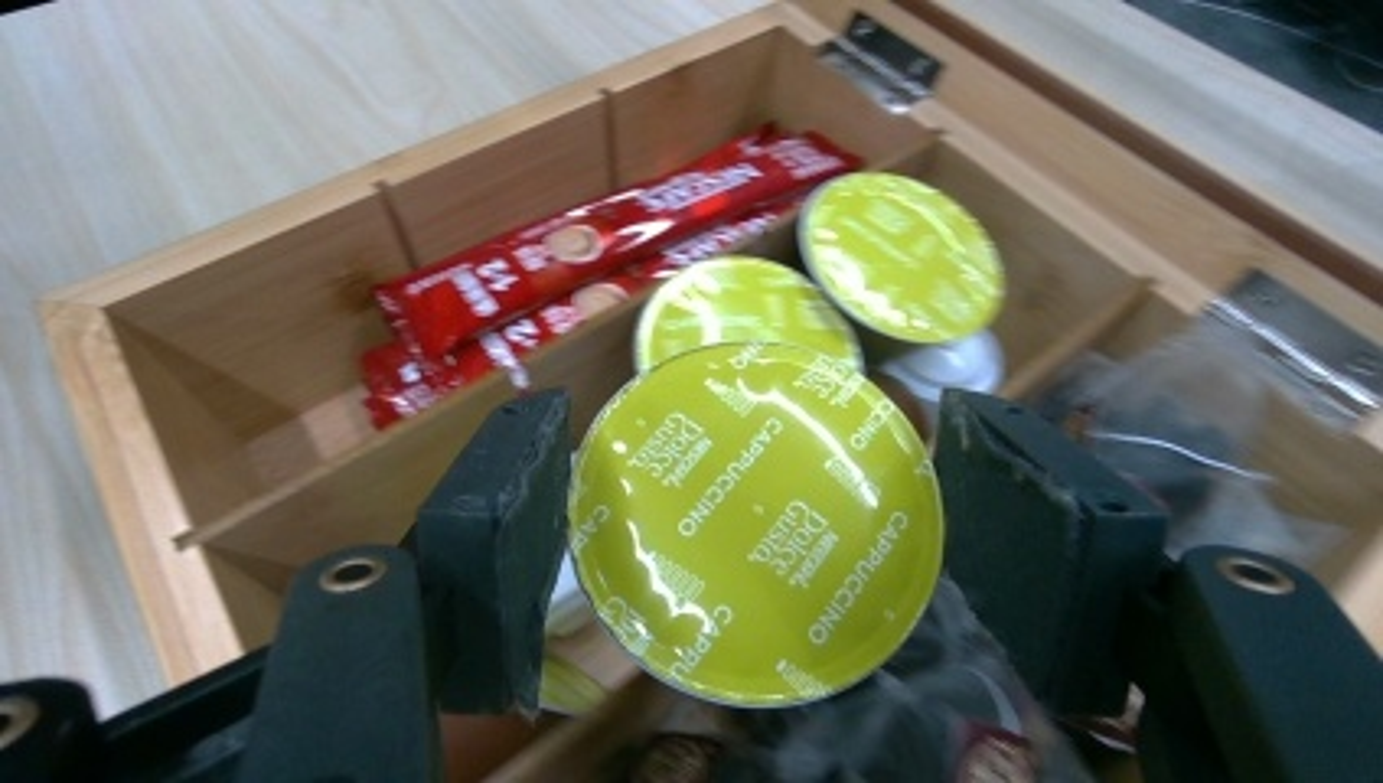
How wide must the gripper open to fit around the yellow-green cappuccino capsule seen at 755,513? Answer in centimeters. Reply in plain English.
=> Measured across, the yellow-green cappuccino capsule seen at 755,513 comes to 4.9 cm.
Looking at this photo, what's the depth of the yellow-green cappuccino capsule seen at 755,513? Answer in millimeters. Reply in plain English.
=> The range from the camera to the yellow-green cappuccino capsule seen at 755,513 is 91 mm.
